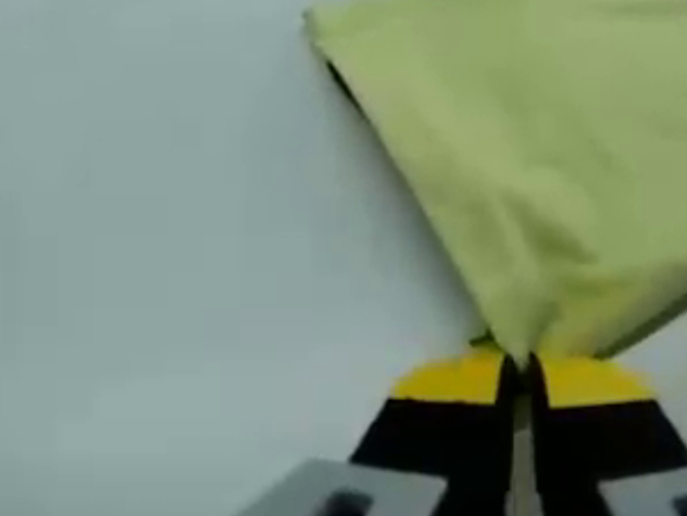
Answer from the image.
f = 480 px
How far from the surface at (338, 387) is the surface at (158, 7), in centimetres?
About 28.7cm
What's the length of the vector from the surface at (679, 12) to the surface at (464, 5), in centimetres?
About 13.7cm
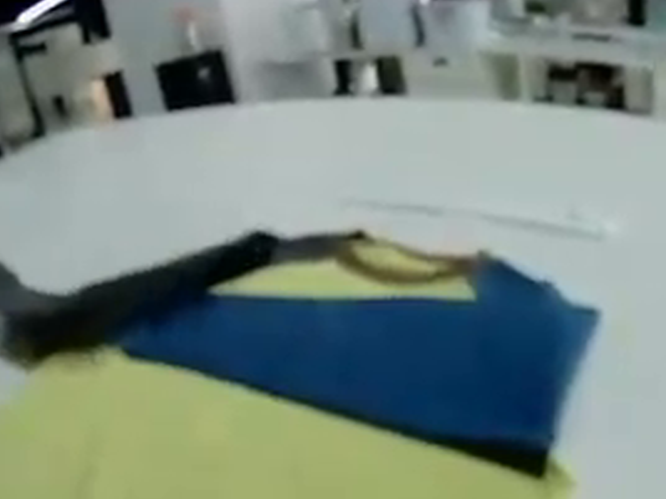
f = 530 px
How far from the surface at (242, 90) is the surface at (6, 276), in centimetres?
About 241.5cm
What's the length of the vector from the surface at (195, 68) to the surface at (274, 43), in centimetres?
About 46.4cm
